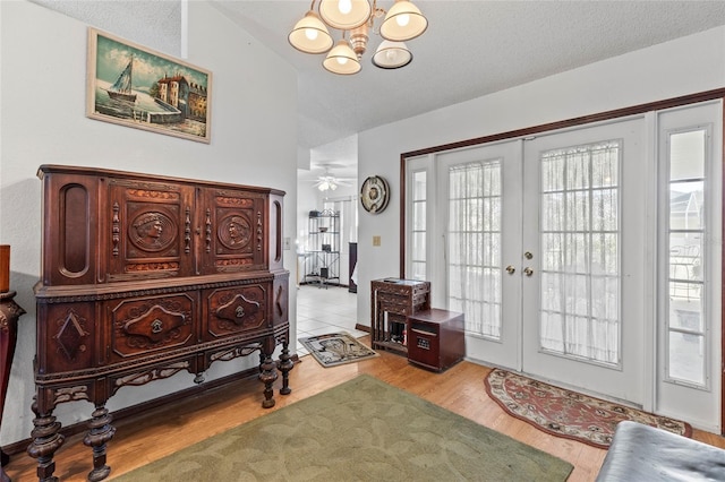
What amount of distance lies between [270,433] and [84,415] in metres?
1.19

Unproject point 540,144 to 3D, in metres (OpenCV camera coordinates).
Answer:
(1.58, -0.86, 2.88)

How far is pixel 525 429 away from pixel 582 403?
0.69 meters

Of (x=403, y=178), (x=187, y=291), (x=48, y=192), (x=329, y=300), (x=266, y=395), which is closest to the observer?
(x=48, y=192)

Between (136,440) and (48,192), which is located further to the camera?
(136,440)

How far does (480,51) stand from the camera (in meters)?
2.56

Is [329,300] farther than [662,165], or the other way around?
[329,300]

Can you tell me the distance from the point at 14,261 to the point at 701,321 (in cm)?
429

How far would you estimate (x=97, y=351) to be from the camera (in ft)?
5.40

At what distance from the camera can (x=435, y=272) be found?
143 inches

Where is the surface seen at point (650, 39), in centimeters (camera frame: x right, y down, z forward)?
(199, -140, 225)

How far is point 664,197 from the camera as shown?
229 cm

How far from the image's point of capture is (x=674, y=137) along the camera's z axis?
89.5 inches

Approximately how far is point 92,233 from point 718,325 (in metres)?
3.76

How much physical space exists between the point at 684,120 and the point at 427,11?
1.91 m

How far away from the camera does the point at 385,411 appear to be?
2.30 meters

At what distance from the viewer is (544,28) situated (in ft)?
7.41

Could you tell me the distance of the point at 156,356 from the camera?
185cm

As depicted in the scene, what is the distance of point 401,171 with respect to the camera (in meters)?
3.92

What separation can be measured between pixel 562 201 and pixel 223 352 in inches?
114

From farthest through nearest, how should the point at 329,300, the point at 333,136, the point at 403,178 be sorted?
1. the point at 329,300
2. the point at 333,136
3. the point at 403,178

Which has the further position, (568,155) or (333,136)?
(333,136)

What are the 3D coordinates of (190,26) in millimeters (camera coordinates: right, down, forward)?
(-1286, -1609, 2441)
